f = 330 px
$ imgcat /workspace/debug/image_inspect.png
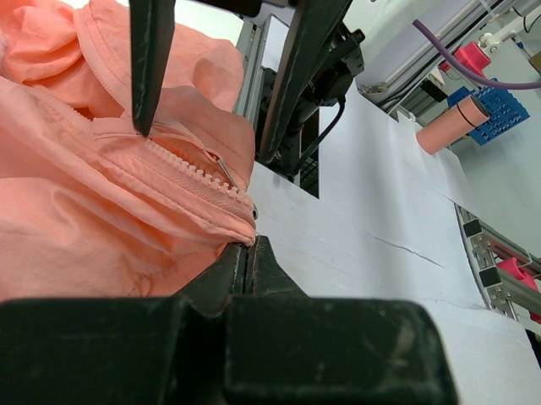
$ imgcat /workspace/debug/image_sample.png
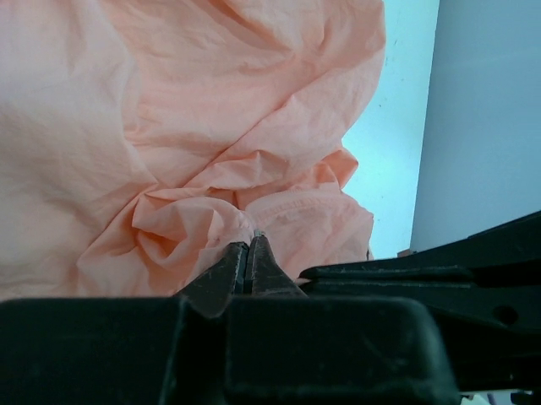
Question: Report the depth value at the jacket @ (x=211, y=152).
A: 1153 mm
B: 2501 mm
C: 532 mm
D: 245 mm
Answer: D

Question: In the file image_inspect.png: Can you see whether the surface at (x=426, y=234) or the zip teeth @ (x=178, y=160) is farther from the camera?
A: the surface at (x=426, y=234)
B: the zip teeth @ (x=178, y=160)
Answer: A

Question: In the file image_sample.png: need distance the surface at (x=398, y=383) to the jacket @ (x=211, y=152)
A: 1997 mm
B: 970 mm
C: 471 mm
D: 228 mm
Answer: D

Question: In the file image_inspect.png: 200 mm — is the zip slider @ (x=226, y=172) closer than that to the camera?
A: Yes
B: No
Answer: A

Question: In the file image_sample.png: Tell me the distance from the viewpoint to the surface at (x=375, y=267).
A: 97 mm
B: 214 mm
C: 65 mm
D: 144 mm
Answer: D

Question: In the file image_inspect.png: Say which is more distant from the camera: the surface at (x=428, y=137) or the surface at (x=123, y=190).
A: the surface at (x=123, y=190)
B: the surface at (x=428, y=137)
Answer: B

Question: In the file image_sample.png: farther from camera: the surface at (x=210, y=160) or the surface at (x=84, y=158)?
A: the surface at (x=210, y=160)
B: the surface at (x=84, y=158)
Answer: A

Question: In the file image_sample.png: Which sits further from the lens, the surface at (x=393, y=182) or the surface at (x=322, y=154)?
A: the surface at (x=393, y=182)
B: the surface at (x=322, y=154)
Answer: A

